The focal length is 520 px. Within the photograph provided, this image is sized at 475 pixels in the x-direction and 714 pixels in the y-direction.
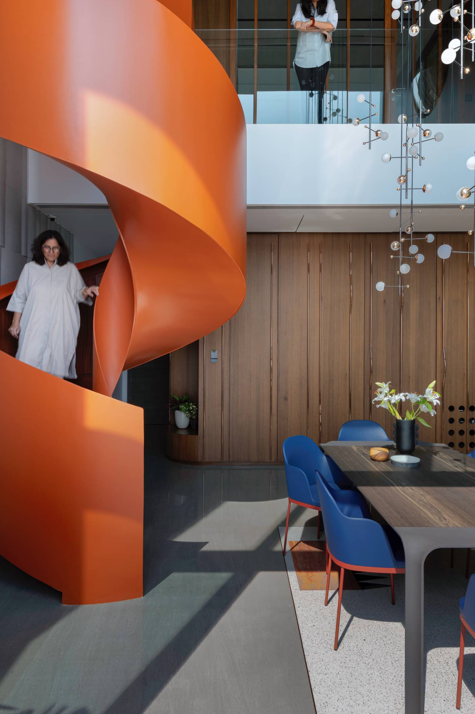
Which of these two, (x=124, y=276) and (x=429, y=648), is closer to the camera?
(x=429, y=648)

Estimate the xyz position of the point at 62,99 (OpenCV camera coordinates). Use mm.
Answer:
(-963, -1416, 2925)

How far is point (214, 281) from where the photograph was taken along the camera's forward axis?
3.67m

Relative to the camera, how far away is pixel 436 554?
376 centimetres

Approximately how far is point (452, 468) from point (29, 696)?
2.61 m

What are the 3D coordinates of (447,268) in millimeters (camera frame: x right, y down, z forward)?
(2619, -1099, 6588)

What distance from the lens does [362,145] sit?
5114 millimetres

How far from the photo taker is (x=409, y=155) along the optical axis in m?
4.80

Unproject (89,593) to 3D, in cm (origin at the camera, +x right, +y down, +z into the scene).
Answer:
(-85, 136, 296)

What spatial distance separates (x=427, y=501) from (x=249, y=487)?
3.24 meters

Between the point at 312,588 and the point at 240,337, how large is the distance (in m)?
3.81

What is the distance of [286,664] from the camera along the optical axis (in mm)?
2422

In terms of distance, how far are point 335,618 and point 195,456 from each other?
12.8 ft

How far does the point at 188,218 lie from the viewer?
310cm

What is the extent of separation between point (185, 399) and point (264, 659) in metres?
4.72

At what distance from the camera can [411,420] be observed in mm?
3589

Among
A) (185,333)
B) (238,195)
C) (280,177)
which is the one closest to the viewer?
(238,195)

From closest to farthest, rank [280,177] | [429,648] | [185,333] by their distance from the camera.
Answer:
[429,648] → [185,333] → [280,177]

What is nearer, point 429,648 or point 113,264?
point 429,648

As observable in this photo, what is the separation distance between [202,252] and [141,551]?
186 cm

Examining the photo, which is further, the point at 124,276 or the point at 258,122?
the point at 258,122

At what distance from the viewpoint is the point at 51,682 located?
2262 mm

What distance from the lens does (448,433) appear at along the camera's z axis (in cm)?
652
